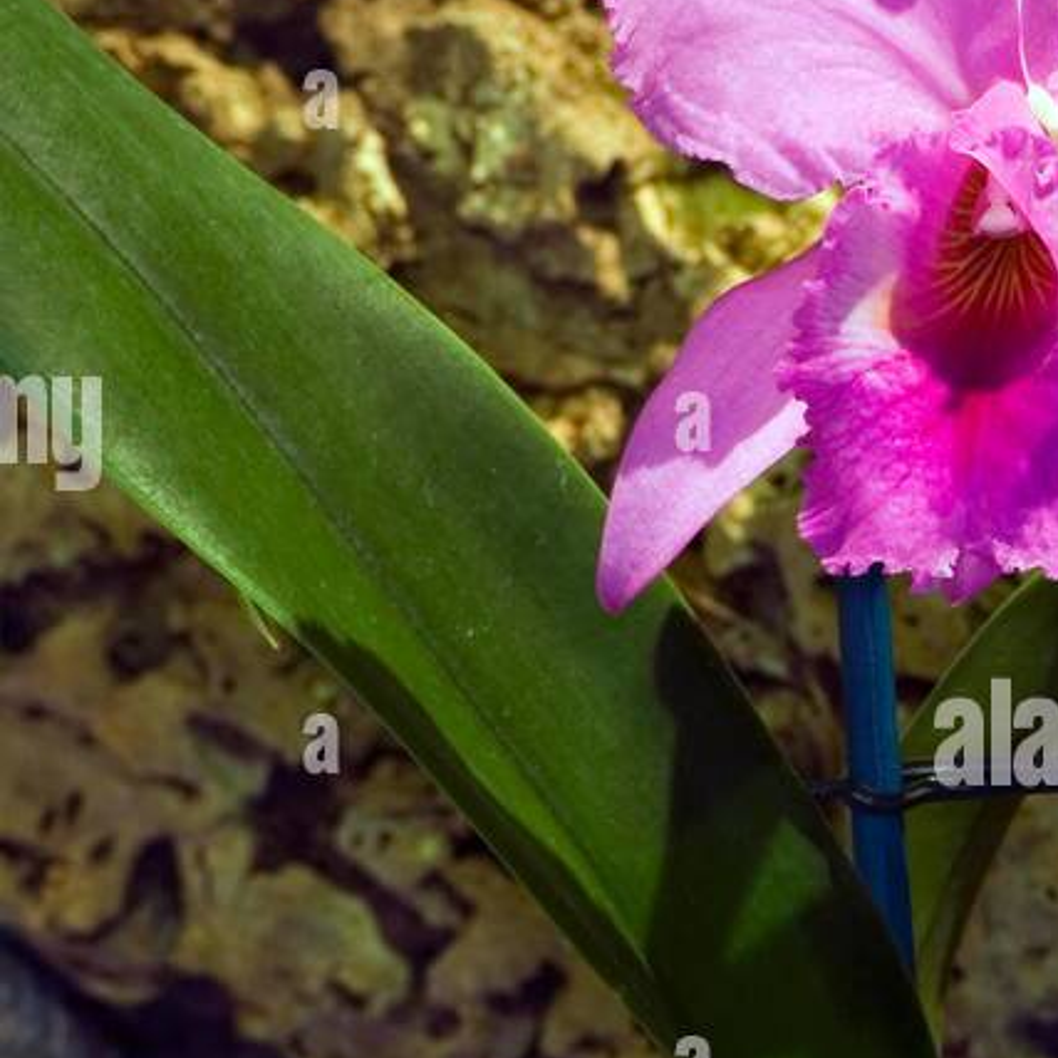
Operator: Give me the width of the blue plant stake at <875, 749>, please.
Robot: 0.7 cm.
